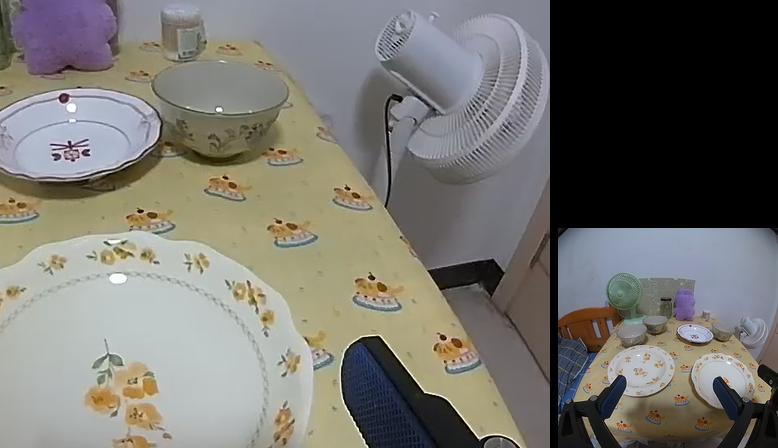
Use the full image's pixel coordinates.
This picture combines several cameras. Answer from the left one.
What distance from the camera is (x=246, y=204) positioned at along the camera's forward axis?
441mm

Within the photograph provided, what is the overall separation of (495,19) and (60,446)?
2.667 feet

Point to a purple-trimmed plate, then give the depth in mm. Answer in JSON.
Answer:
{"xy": [71, 136], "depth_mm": 483}

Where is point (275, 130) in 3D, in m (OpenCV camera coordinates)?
(0.002, -0.100, 0.550)

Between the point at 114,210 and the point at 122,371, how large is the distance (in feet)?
0.539

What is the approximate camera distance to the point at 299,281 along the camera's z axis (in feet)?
1.237

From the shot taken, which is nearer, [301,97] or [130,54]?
[301,97]

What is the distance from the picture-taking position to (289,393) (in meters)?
0.269

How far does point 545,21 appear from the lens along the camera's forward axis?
37.71 inches

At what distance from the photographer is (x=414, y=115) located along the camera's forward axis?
0.778 meters

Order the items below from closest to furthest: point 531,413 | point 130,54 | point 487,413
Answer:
point 487,413 < point 130,54 < point 531,413

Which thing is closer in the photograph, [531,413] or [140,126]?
[140,126]

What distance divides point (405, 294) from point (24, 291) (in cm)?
27.3

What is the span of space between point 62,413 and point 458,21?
0.936 meters

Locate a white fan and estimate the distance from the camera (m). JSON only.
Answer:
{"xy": [467, 94], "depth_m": 0.725}

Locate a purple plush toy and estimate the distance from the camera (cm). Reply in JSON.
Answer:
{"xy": [65, 7], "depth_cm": 56.6}

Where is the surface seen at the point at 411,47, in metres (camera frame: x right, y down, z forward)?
(0.204, -0.241, 0.680)

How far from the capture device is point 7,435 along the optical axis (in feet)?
0.764

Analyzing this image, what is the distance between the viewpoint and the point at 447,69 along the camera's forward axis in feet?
2.311

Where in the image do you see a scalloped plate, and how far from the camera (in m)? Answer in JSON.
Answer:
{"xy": [123, 388], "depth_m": 0.278}

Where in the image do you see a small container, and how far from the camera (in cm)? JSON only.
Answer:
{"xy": [183, 32], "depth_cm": 65.2}

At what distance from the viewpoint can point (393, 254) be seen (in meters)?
0.417
